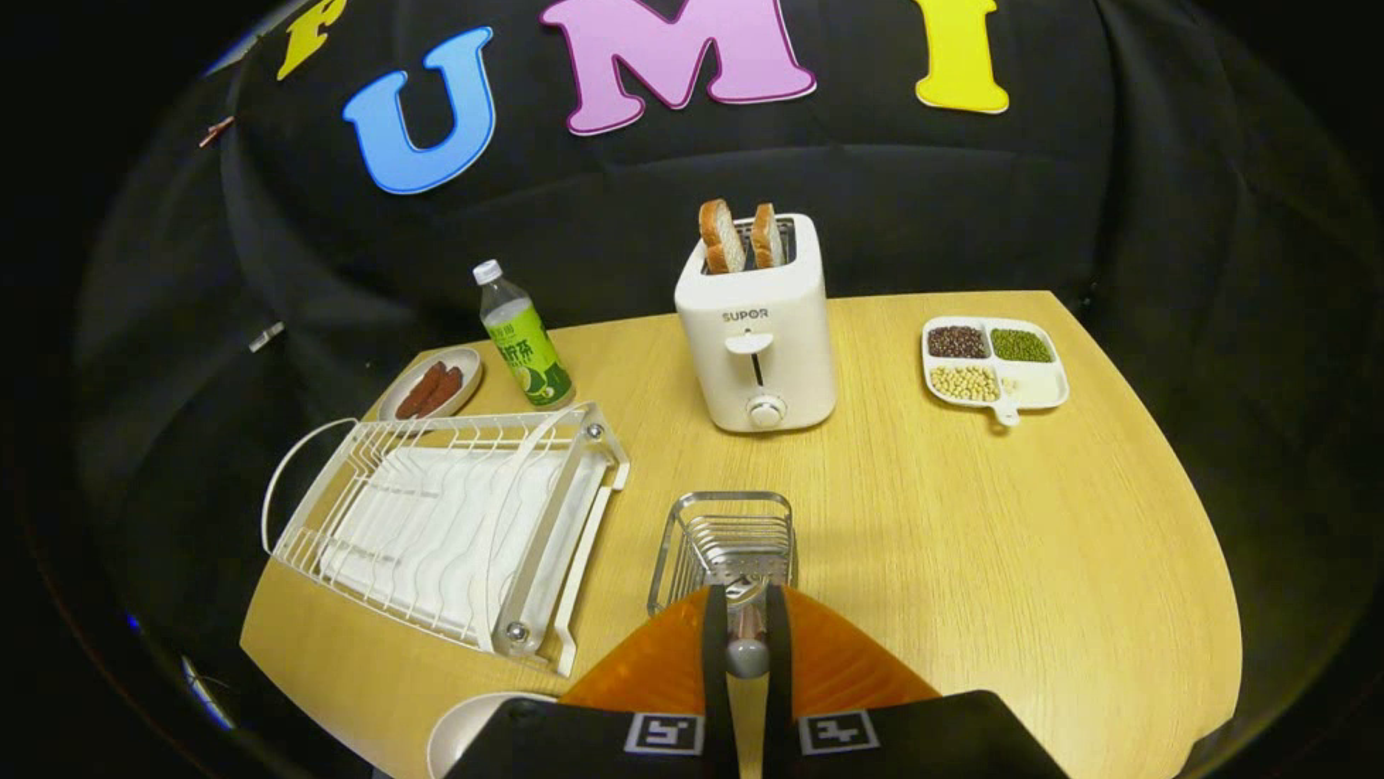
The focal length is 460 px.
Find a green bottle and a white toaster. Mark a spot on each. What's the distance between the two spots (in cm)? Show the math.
Green bottle: pixel (508, 315), depth ≈ 43.6 cm
White toaster: pixel (754, 312), depth ≈ 34.0 cm
Offset across the image ≈ 26.1 cm
Depth offset = 43.6 − 34.0 = 9.6 cm
Total distance = √(offset across the image² + depth offset²) = √(26.1² + 9.6²) = 27.8 cm
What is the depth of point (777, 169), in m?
0.568
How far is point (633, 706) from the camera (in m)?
0.072
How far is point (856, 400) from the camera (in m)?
0.449
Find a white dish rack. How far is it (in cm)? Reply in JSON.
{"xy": [452, 506], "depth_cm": 41.0}
